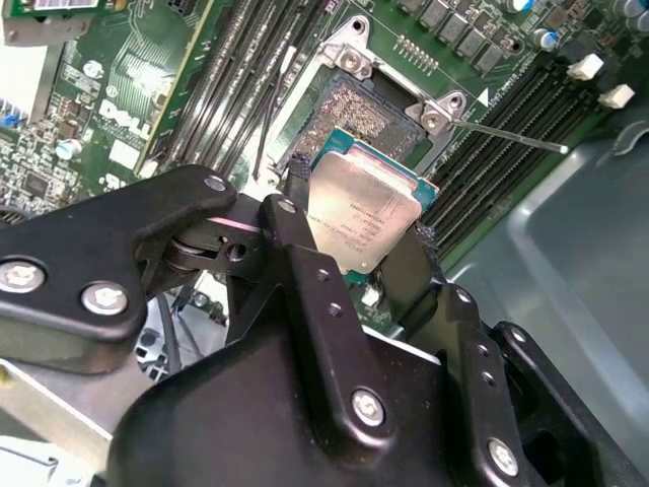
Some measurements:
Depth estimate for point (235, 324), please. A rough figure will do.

That's 4 inches.

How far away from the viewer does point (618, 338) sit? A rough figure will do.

Its depth is about 5 inches.

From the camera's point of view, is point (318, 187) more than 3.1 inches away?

Yes

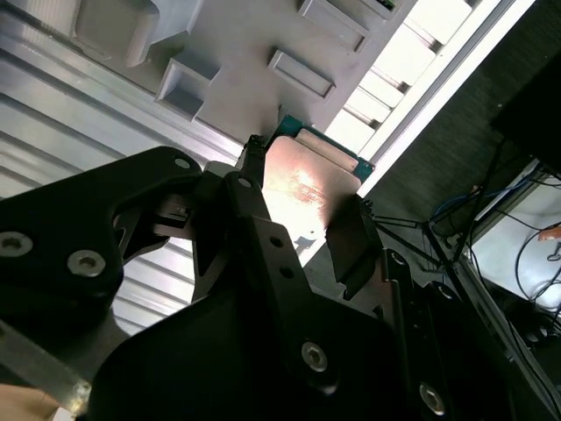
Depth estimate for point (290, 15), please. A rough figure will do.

That's 11 inches.

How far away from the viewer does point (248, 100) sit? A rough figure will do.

Its depth is about 12 inches.

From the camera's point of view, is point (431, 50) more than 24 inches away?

No

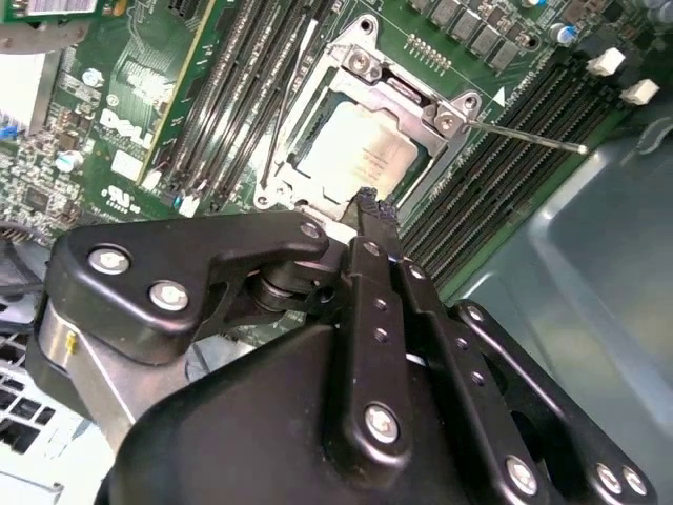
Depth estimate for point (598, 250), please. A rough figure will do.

That's 7 inches.

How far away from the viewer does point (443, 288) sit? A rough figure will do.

Its depth is about 9 inches.

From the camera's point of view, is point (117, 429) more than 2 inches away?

Yes

